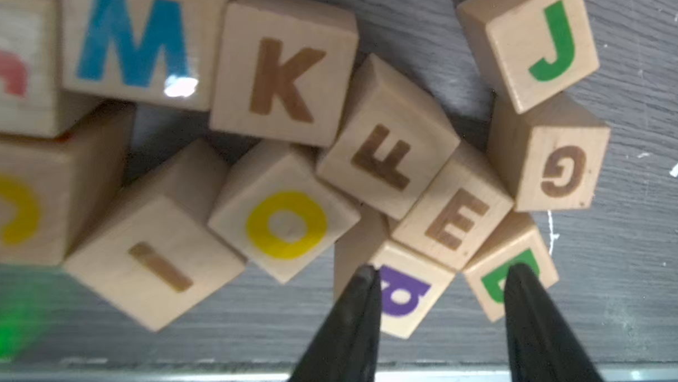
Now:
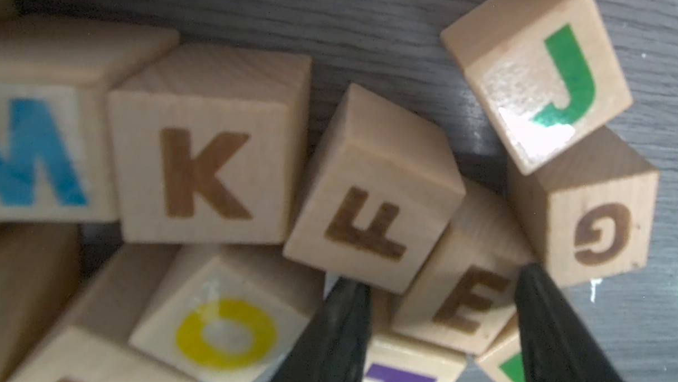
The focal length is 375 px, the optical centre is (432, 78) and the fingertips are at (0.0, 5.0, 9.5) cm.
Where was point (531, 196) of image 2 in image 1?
[514, 135]
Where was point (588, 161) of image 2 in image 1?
[561, 114]
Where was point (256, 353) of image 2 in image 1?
[305, 245]
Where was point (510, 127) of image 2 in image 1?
[511, 74]
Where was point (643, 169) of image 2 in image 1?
[600, 125]
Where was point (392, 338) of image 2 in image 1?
[397, 244]
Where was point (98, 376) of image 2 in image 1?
[169, 246]
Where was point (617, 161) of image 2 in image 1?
[581, 117]
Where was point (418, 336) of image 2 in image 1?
[413, 247]
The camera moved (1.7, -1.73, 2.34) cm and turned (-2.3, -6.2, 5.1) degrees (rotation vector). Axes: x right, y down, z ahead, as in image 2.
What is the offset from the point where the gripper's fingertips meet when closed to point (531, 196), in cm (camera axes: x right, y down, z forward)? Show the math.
Match in image 1: (514, 135)
Lens distortion: small
With the camera's turn undone = (514, 135) rotated by (2.3, 6.2, -5.1) degrees = (561, 112)
Parallax in y = 112 - 196 = -84 px
Pixels from centre = 112 - 78 = 34 px
Depth = (focal length · move down - pixels from centre · move ahead) / parallax = (375 · (-1.73) - 34 · 2.34) / (-84) = (-648.75 - 79.56) / (-84) = -728.31 / (-84) = 8.7 cm
Right of the camera ≈ 2.3 cm
Down from the camera ≈ 2.5 cm
Offset = (right, down, depth) - fingertips = (2.3, 2.5, 8.7) - (0.0, 5.0, 9.5) = (2.3, -2.5, -0.8) cm
Would the fingertips close on that exact spot? no
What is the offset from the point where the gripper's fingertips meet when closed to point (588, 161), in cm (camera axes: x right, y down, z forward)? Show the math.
Match in image 1: (561, 114)
Lens distortion: small
With the camera's turn undone = (561, 114) rotated by (2.3, 6.2, -5.1) degrees = (610, 86)
Parallax in y = 86 - 161 = -75 px
Pixels from centre = 86 - 78 = 8 px
Depth = (focal length · move down - pixels from centre · move ahead) / parallax = (375 · (-1.73) - 8 · 2.34) / (-75) = (-648.75 - 18.72) / (-75) = -667.47 / (-75) = 8.9 cm
Right of the camera = (x - centre x) · depth / focal length = (588 - 432) · 8.9 / 375 = 3.7 cm
Down from the camera = (y - centre y) · depth / focal length = (161 - 78) · 8.9 / 375 = 2.0 cm
Offset = (right, down, depth) - fingertips = (3.7, 2.0, 8.9) - (0.0, 5.0, 9.5) = (3.7, -3.0, -0.6) cm
Would the fingertips close on that exact spot? no
